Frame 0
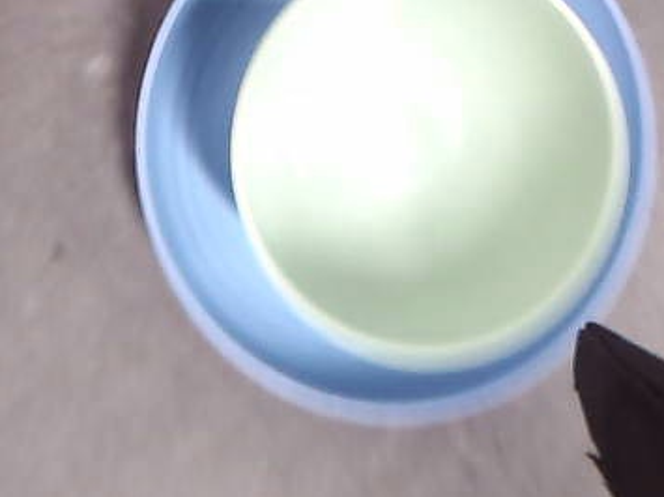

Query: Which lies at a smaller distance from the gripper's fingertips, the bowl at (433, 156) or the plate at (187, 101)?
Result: the plate
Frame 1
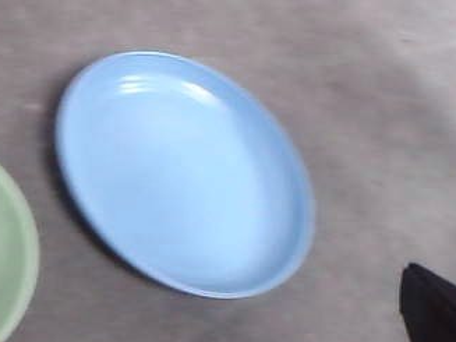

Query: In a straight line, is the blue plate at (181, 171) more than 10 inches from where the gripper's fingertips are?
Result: yes
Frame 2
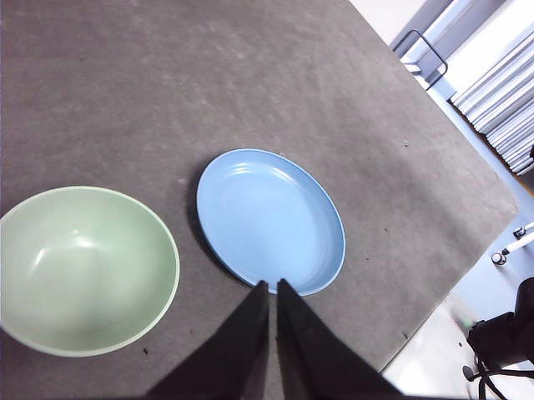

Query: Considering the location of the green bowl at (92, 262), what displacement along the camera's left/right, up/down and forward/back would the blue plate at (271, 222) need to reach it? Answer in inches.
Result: 6.4 inches to the left, 1.1 inches down and 4.9 inches back
